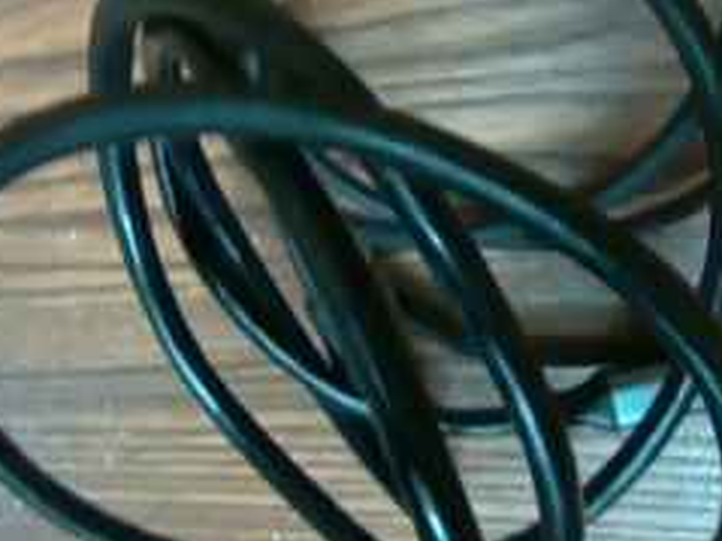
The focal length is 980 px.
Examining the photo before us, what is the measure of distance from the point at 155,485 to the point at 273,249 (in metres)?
0.075

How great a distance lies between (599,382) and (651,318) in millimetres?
86

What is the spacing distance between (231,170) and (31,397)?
0.085 meters

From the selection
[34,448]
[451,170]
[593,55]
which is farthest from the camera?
[34,448]

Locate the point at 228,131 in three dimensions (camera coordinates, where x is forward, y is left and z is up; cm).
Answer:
(8.7, 1.1, 1.2)

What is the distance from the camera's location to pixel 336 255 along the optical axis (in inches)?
3.54

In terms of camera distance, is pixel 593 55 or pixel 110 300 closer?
pixel 593 55

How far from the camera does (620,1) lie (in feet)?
0.461

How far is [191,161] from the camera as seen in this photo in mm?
165

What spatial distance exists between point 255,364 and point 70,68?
0.064 metres

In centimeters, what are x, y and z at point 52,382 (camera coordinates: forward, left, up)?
(22.9, 6.5, -2.5)

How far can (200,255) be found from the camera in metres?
0.169

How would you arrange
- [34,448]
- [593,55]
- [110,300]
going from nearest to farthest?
1. [593,55]
2. [110,300]
3. [34,448]

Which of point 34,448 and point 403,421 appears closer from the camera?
point 403,421

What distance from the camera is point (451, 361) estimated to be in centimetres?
18.2

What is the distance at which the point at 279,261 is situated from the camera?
185 millimetres

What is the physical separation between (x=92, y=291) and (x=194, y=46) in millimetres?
123

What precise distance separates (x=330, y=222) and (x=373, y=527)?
13.1 centimetres

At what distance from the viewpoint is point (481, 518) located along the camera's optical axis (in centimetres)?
19.5

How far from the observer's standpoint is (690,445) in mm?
167

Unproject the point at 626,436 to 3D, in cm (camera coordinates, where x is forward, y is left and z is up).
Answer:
(17.0, -4.8, -3.0)

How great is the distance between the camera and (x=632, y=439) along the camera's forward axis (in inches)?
6.53

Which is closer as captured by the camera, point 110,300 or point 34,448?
point 110,300
